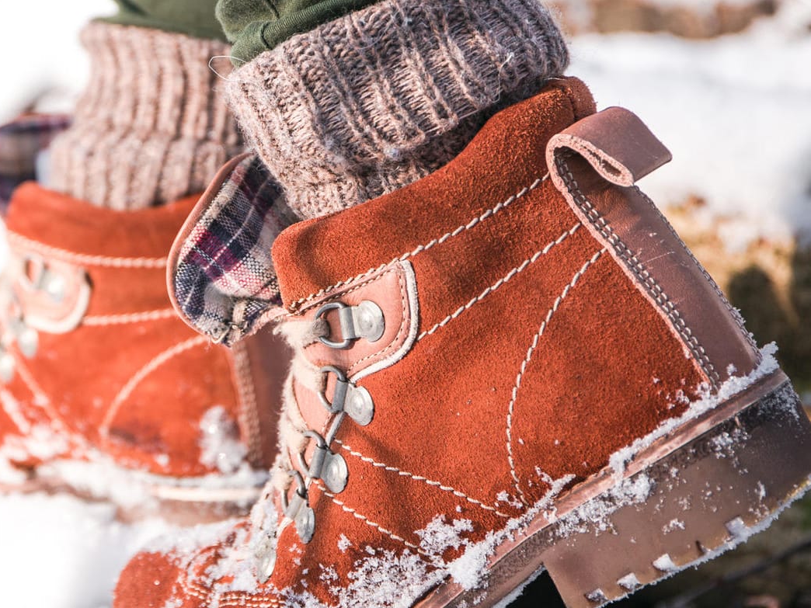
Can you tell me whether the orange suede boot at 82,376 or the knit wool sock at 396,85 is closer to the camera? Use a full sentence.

Of the orange suede boot at 82,376 and the knit wool sock at 396,85, the one in front from the camera's view is the knit wool sock.

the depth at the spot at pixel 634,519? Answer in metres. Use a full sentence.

In this image, the depth of the spot at pixel 634,519 is roughly 0.495 m.

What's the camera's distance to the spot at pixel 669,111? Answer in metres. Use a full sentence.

Relative to the camera, the spot at pixel 669,111 sits at a depth of 0.776 m.

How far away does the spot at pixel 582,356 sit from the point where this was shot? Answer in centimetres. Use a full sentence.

The distance between the lens and the spot at pixel 582,356 is 49.8 cm.

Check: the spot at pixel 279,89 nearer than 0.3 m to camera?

nope

